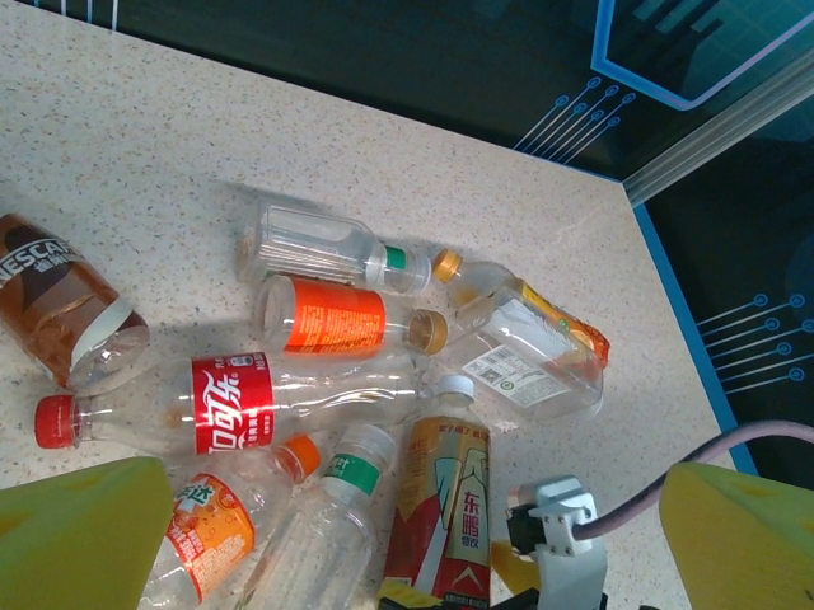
Question: If someone behind the camera can't find the white cap at (450, 384), should I say check to the left or right of the brown bottle at (64, 314)?
A. left
B. right
Answer: B

Question: Does moving the brown bottle at (64, 314) a short way to the left in the image take it farther from the white cap at (450, 384)?
A. no
B. yes
Answer: B

